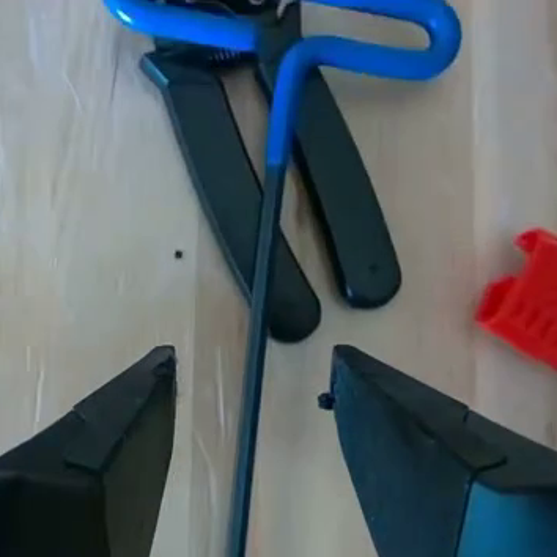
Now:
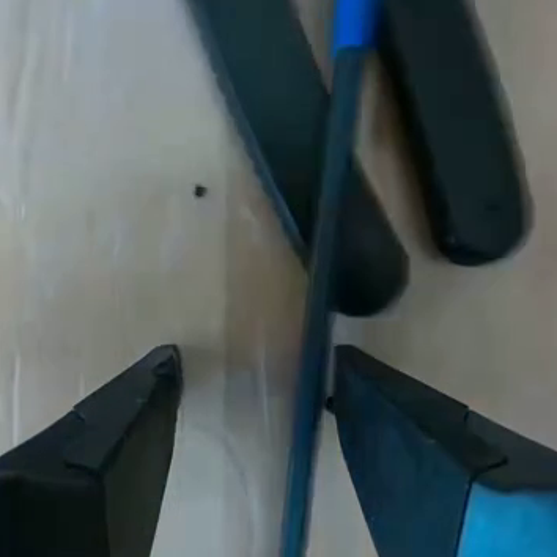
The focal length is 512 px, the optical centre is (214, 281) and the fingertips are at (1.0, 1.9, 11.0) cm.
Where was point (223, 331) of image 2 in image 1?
[192, 355]
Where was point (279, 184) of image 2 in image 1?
[230, 248]
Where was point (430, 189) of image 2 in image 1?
[332, 255]
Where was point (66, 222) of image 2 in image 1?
[85, 272]
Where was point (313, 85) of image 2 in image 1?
[253, 186]
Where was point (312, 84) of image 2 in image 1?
[252, 185]
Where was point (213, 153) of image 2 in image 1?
[187, 229]
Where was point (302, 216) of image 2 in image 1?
[246, 270]
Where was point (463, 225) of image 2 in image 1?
[355, 279]
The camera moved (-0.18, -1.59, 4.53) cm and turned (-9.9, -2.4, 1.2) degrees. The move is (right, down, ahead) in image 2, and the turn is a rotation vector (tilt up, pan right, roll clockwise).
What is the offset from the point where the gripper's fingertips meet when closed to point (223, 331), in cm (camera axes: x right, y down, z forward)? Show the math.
Same point in image 1: (192, 355)
Lens distortion: small
Corrected for the turn = (192, 355) rotated by (9.9, 2.4, -1.2) degrees = (214, 266)
Disparity in y = 266 - 331 = -65 px
Pixels from centre = 266 - 281 = -15 px
Depth = (focal length * move down - pixels from centre * move ahead) / disparity = (512 * (-1.59) - (-15) * 4.53) / (-65) = (-814.08 - (-67.95)) / (-65) = -746.13 / (-65) = 11.5 cm
Right of the camera = (x - centre x) * depth / focal length = (223 - 214) * 11.5 / 512 = 0.2 cm
Down from the camera = (y - centre y) * depth / focal length = (331 - 281) * 11.5 / 512 = 1.1 cm
From the fingertips = (right, down, depth) - fingertips = (0.2, 1.1, 11.5) - (1.0, 1.9, 11.0) = (-0.8, -0.8, 0.5) cm
Between the fingers? maybe
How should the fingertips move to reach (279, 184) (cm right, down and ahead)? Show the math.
Same point in image 1: (230, 248)
Lens distortion: small
Corrected for the turn = (230, 248) rotated by (9.9, 2.4, -1.2) degrees = (251, 156)
Disparity in x = 251 - 279 = -28 px
Pixels from centre = 251 - 214 = 37 px
Depth = (focal length * move right - pixels from centre * move ahead) / disparity = (512 * (-0.18) - 37 * 4.53) / (-28) = (-92.16 - 167.61) / (-28) = -259.77 / (-28) = 9.3 cm
Right of the camera = (x - centre x) * depth / focal length = (279 - 214) * 9.3 / 512 = 1.2 cm
Down from the camera = (y - centre y) * depth / focal length = (184 - 281) * 9.3 / 512 = -1.8 cm
From the fingertips = (right, down, depth) - fingertips = (1.2, -1.8, 9.3) - (1.0, 1.9, 11.0) = (0.2, -3.7, -1.7) cm
Between the fingers? no
